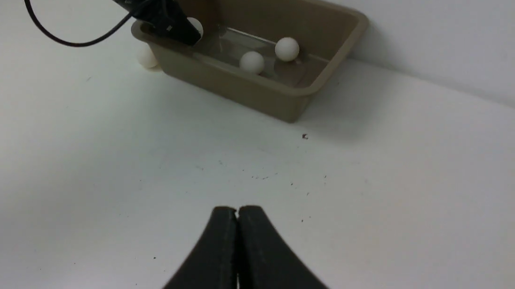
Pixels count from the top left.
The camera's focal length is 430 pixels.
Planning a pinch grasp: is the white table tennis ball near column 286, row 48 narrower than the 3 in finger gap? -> Yes.
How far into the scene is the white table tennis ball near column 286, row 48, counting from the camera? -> About 27.4 in.
